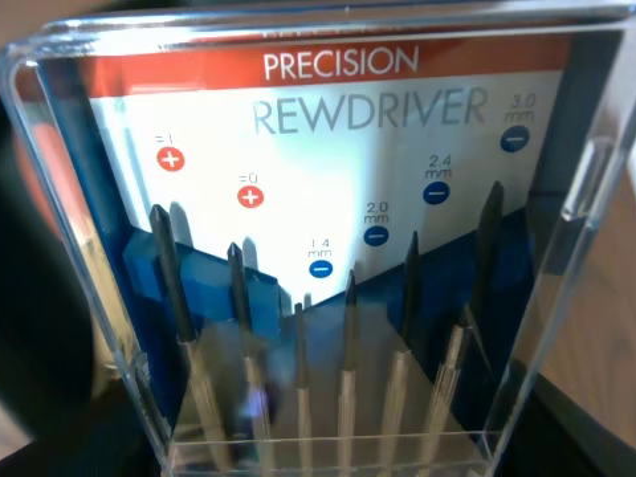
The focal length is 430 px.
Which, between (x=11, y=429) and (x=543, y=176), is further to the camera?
(x=11, y=429)

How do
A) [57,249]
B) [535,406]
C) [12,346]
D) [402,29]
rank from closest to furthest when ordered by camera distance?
[402,29]
[535,406]
[12,346]
[57,249]

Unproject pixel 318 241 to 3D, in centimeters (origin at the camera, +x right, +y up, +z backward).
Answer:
(0.0, -0.1, -7.0)

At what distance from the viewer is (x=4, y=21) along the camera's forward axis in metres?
0.245

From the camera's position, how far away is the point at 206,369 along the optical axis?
0.079 metres

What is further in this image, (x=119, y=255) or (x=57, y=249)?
(x=57, y=249)

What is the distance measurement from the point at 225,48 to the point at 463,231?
45mm

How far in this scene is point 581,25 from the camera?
0.181 ft

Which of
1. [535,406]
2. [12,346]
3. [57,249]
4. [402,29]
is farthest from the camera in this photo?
[57,249]

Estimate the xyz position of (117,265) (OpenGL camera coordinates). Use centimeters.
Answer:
(-3.3, -0.4, -6.8)

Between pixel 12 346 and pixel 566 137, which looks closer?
pixel 566 137

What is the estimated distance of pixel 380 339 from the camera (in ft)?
0.255

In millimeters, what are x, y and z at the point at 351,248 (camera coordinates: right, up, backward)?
(5, -2, -71)

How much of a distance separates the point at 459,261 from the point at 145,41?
0.185ft

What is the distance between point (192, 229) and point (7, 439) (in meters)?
0.301

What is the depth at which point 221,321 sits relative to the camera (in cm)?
7.6

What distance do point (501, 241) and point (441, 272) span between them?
0.010 m

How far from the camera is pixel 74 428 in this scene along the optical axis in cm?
6.5

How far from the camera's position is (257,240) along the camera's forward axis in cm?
7.0

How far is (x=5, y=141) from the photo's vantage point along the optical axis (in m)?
0.248

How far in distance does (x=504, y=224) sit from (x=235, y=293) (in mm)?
45

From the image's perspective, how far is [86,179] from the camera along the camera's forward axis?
2.44 inches
